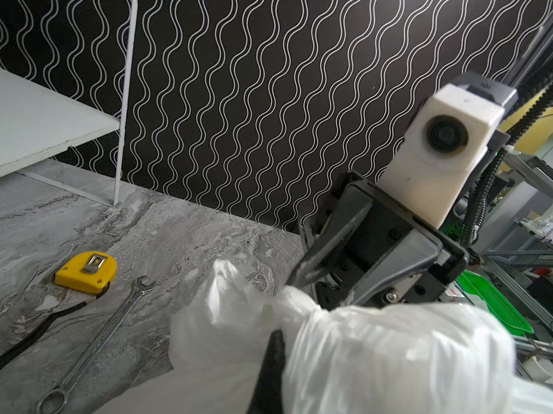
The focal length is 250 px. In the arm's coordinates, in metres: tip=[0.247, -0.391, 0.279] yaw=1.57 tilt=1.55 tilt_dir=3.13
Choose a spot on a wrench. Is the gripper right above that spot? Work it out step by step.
Wrench: pixel (54, 401)
Spot straight below the gripper: (288, 348)
Error right in the picture ~ -0.145 m
Error up in the picture ~ 0.076 m (as if seen from straight overhead; perspective puts the point's pixel below the landing spot)
Picture right, in the arm's axes = (cos(yaw), sin(yaw)) = (cos(1.57), sin(1.57)) = (0.001, 1.000)
Picture up, in the arm's axes = (-sin(yaw), cos(yaw)) = (-1.000, 0.001)
Move = error right * picture right + error up * picture up = -0.145 * (0.001, 1.000) + 0.076 * (-1.000, 0.001) = (-0.076, -0.145) m
New position = tip + move = (0.247, -0.391) + (-0.076, -0.145) = (0.171, -0.536) m
Distance to move = sqrt((-0.076)**2 + (-0.145)**2) = 0.164 m
Lined up (within 0.02 m)? 0.164 >= 0.02, so no
